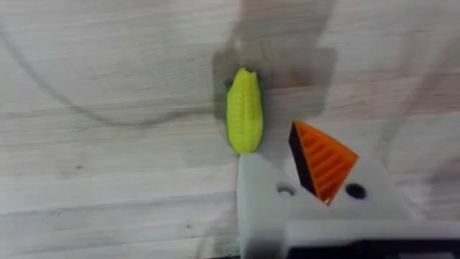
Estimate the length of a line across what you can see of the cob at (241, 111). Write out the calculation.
Physical span ~ 3.1 cm
Edge pixels: (226, 111), (262, 111)
Span in pixels = 262 - 226 = 36 px
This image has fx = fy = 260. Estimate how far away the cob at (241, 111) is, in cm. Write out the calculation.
Distance from the camera = focal length * physical span / span in pixels = 260 * 3.1 / 36 = 22.4 cm
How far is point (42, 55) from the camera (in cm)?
21.3
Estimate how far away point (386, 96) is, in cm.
24.9
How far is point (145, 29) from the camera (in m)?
0.21
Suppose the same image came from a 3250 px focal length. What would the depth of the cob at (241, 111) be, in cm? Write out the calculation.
Distance from the camera = focal length * physical span / span in pixels = 3250 * 3.1 / 36 = 279.9 cm
